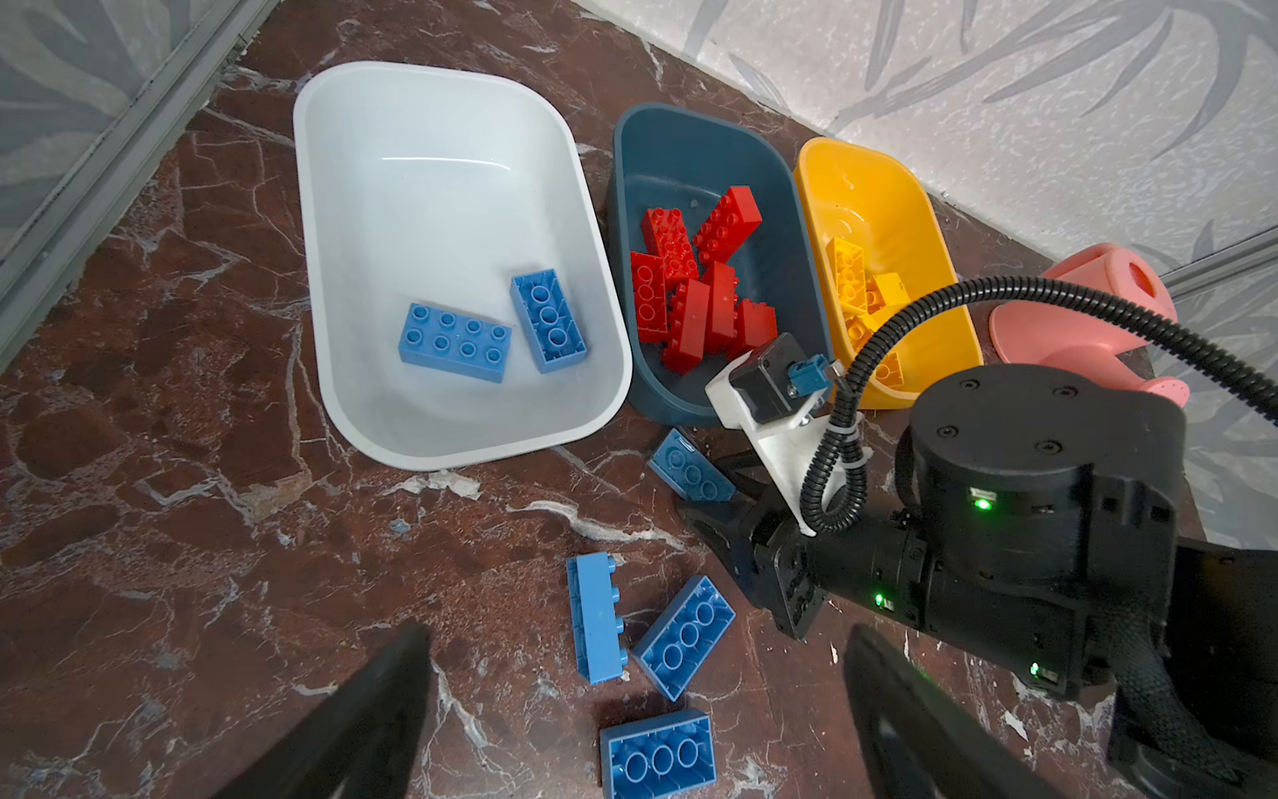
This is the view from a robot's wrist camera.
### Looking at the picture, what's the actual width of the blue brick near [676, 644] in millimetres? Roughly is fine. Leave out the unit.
38

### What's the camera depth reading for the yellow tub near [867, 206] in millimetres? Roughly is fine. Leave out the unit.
490

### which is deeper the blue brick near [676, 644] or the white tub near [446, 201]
white tub

